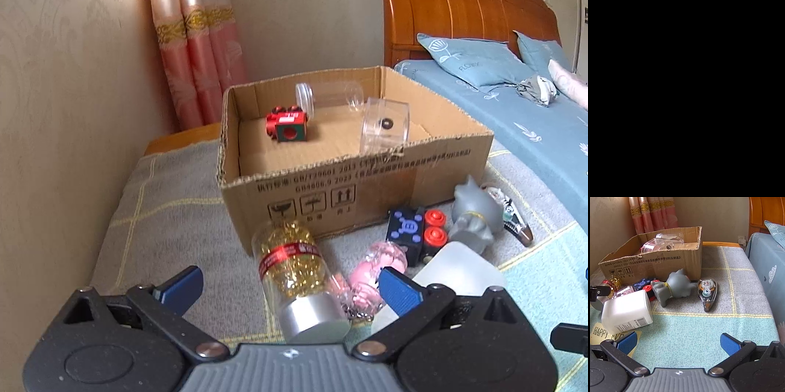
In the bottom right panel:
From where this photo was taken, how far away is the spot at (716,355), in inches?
6.3in
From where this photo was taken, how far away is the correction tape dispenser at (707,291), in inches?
9.7in
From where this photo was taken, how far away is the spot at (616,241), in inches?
22.4in
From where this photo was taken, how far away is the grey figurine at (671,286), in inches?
9.0in
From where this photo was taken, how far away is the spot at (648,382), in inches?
1.7in
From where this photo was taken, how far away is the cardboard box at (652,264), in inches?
10.4in
